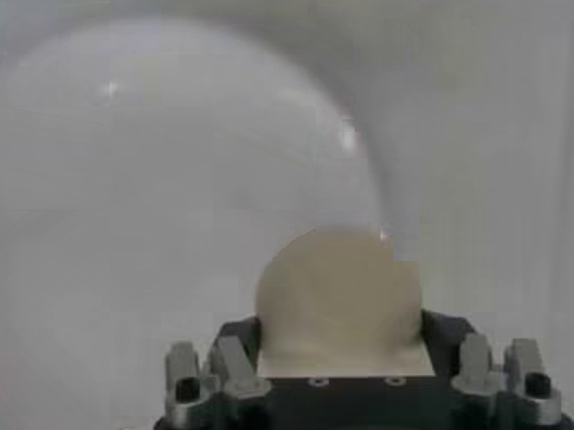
1. What distance is there between the spot at pixel x=534, y=26 and the spot at pixel x=84, y=142, in inches? Leave out the unit.
15.7
2. How far back from the lens is the spot at pixel x=534, y=26, in inches? Leave out the unit.
18.6
3. How far away does the spot at pixel x=363, y=145 sit from the point where this was shot, in inches? Leave out the unit.
17.0
4. How distant is the spot at pixel x=18, y=342 from the spot at pixel x=363, y=145, in inches? Leave out the unit.
11.2
5. Please compare the spot at pixel x=363, y=144 and the spot at pixel x=84, y=142 and say which is nearer to the camera.
spot at pixel x=84, y=142
6. How far are the spot at pixel x=74, y=219 and the spot at pixel x=174, y=235 from each other, in inches? Leave out the unit.
2.6
